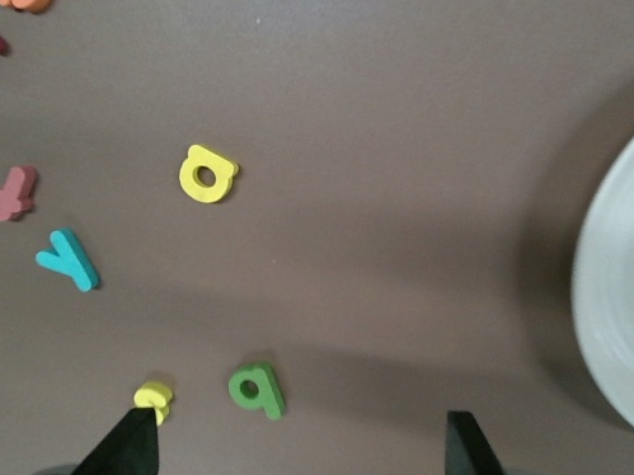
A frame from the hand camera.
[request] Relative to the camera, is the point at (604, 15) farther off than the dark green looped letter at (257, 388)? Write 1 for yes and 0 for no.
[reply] 0
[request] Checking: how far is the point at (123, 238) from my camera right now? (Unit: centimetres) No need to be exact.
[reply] The camera sees the point at (123, 238) at a depth of 26 cm.
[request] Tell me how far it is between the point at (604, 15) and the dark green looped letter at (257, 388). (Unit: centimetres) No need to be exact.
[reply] In the real scene, the point at (604, 15) and the dark green looped letter at (257, 388) are separated by 25 cm, point to point.
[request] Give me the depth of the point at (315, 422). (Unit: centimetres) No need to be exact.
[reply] The distance from the camera to the point at (315, 422) is 27 cm.
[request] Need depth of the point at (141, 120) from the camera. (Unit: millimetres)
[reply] Relative to the camera, the point at (141, 120) sits at a depth of 245 mm.
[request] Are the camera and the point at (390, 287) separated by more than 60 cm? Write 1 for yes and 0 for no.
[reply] 0
